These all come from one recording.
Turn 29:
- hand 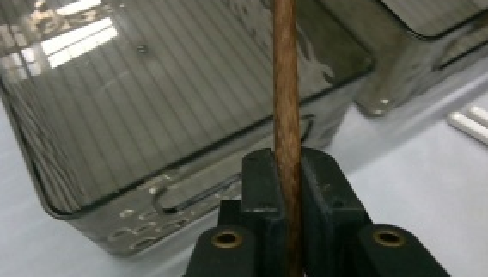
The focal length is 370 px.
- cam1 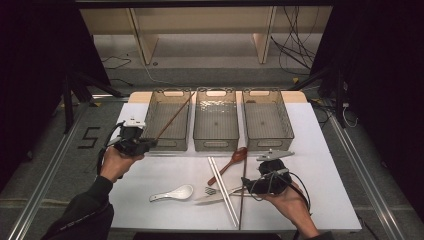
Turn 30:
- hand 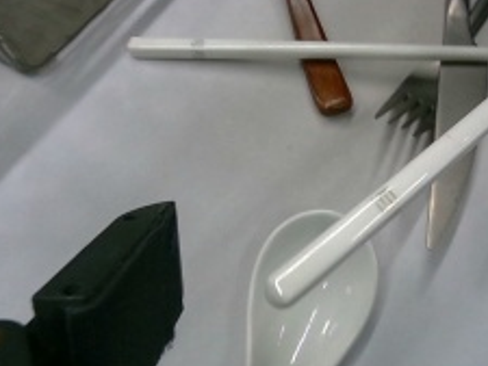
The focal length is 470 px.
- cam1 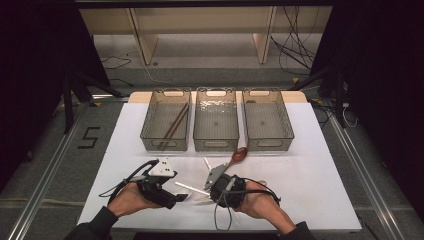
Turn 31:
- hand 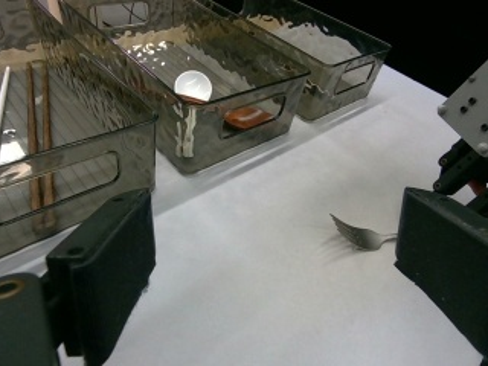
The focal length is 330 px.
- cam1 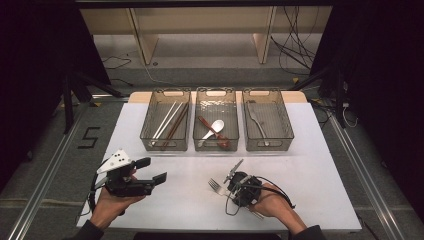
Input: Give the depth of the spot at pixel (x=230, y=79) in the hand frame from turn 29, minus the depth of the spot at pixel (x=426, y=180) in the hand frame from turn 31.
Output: -112mm
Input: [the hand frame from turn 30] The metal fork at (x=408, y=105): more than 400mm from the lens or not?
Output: nope
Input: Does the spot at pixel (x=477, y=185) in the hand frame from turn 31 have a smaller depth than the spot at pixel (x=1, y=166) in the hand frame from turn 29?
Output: nope
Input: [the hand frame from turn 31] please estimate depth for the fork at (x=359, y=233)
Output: approx. 290mm
